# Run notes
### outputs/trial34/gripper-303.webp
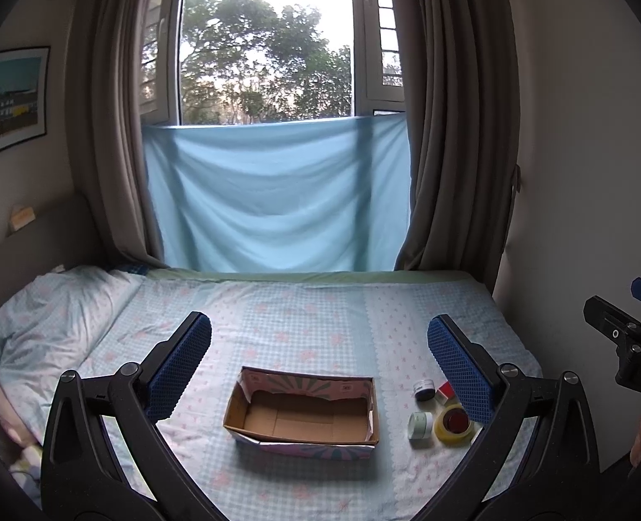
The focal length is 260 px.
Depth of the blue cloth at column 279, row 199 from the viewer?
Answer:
1144 mm
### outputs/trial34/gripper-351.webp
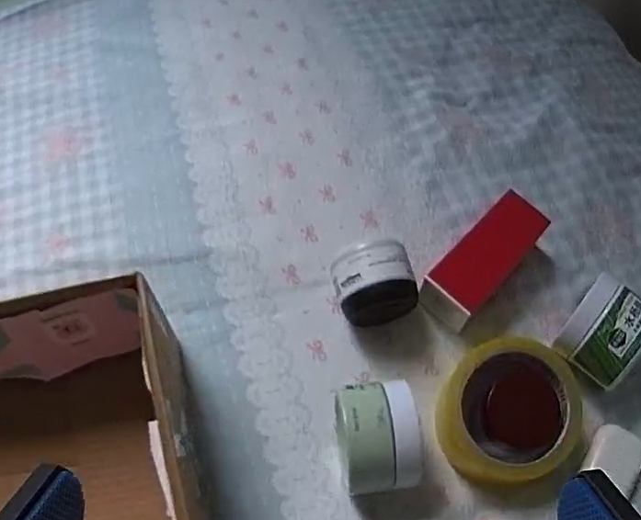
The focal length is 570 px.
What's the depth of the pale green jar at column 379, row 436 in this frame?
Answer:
305 mm
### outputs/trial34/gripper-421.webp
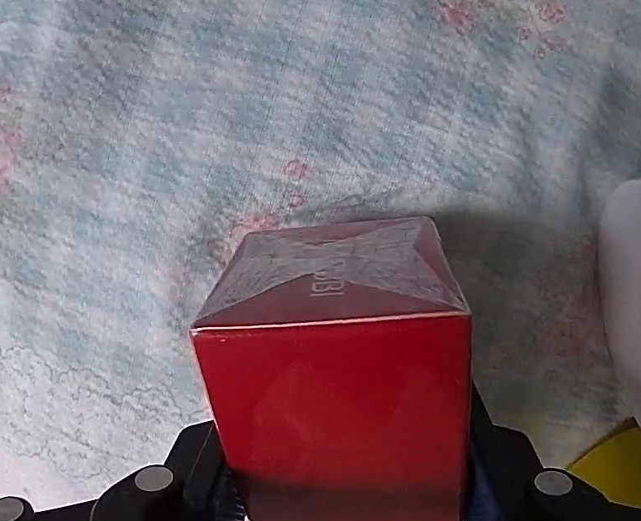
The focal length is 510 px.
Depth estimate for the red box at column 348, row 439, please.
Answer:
81 mm
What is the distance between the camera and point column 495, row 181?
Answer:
122 mm
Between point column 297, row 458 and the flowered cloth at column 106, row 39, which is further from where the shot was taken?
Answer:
The flowered cloth at column 106, row 39
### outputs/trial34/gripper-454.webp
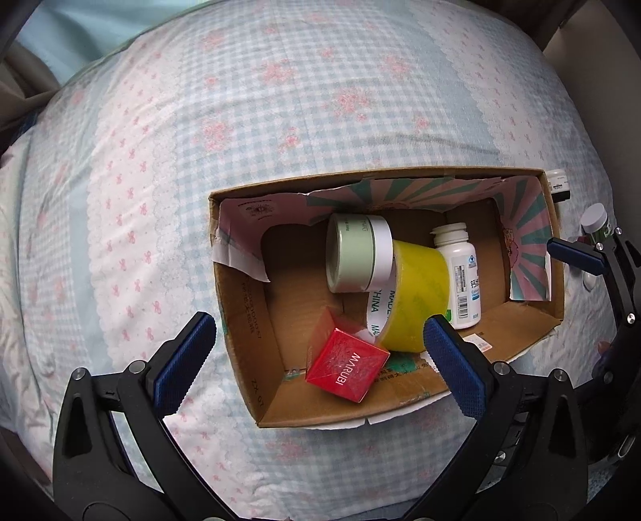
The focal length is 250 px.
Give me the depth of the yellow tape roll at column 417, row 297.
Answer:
164 mm
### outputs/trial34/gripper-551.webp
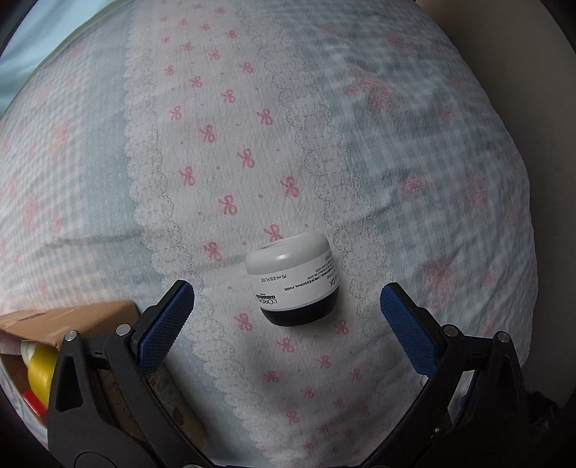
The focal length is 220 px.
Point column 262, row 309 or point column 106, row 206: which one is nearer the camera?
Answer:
Point column 262, row 309
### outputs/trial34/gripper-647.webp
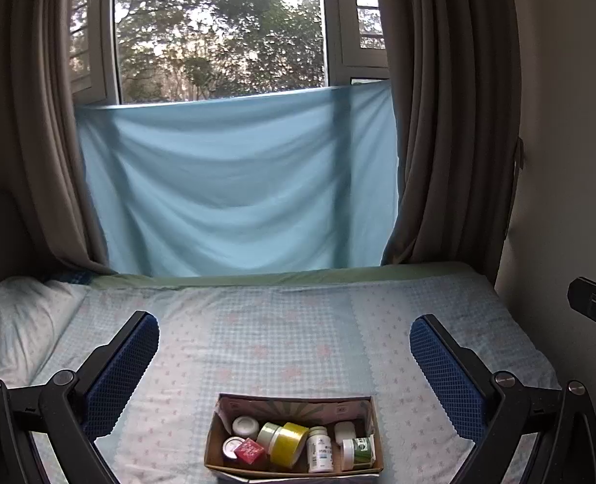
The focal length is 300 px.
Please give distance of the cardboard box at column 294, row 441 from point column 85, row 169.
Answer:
1250 mm
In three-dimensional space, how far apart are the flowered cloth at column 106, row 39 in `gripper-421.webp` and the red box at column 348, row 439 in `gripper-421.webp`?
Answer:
113 mm
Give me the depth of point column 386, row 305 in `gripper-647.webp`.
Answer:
887 mm
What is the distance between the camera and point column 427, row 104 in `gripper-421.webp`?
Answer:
119 mm
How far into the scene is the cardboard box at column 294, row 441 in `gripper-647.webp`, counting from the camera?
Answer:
462 mm
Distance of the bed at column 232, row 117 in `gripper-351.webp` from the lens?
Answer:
485 mm
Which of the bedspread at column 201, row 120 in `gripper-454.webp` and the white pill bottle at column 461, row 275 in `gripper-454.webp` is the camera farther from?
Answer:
The bedspread
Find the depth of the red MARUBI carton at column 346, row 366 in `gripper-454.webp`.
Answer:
138 mm
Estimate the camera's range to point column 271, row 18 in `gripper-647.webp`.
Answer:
869 mm
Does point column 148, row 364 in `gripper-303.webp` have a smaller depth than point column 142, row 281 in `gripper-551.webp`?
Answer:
Yes
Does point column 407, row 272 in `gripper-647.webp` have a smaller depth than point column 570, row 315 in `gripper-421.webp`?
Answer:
No
